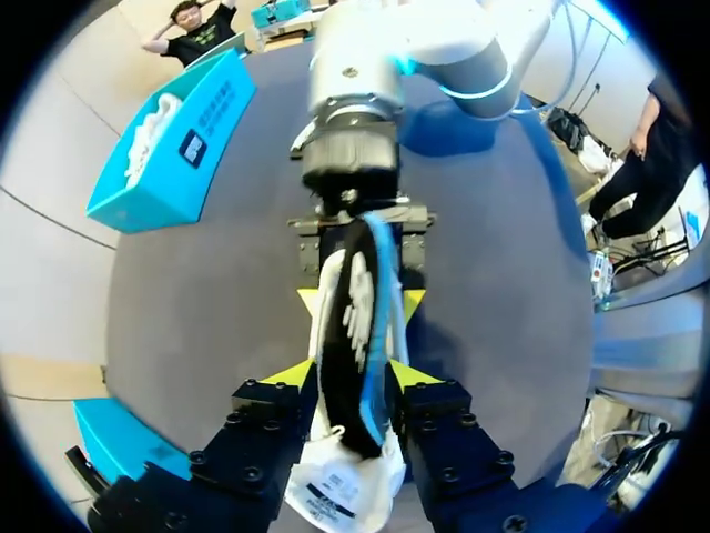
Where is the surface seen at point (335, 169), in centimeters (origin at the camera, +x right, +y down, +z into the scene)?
(-1.0, -6.2, 13.2)

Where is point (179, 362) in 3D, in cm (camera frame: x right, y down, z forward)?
(-27.2, 14.1, 27.2)

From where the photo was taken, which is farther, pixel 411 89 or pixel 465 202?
pixel 411 89

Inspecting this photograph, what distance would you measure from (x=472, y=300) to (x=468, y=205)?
123mm

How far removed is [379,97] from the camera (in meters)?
0.159

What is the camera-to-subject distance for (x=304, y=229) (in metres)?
0.209

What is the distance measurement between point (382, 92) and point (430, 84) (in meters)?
0.317

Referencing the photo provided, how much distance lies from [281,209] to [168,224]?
9.38 inches

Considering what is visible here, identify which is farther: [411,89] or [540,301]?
[411,89]

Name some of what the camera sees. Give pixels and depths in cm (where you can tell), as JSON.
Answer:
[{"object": "white tongue", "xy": [340, 489]}, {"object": "blue-edged insole", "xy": [356, 334], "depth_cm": 13.9}]

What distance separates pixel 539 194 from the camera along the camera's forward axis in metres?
0.264

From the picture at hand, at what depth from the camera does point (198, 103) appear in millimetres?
249

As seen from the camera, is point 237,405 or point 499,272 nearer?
point 237,405

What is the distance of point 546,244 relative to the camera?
247 mm

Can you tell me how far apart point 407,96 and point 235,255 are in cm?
40.2

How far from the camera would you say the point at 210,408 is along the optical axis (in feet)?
0.825

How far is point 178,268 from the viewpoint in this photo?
309 millimetres

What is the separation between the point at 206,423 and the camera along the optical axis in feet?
0.807
